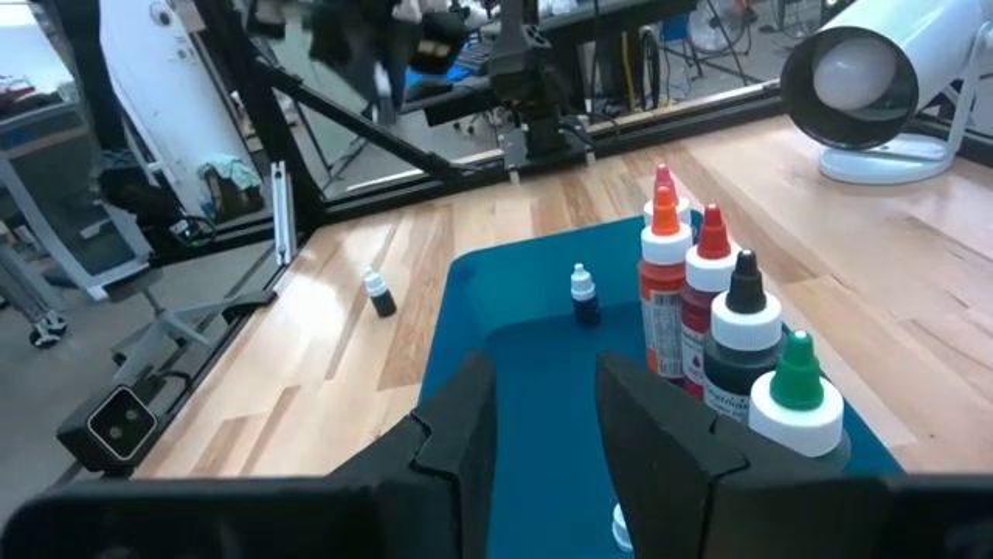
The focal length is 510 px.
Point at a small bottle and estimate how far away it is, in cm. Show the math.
Pixel: (584, 288)
Edge pixels: (580, 263), (589, 327)
Size in pixels = √((589 - 580)² + (327 - 263)²) = 65 px
True size ≈ 5.0 cm
Depth = focal length × true size / size in pixels = 510 × 5.0 / 65 = 39.2 cm
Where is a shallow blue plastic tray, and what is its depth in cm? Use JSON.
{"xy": [505, 317], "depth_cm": 41.4}
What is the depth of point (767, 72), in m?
3.289
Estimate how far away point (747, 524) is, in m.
0.052
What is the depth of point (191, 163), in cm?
370.5
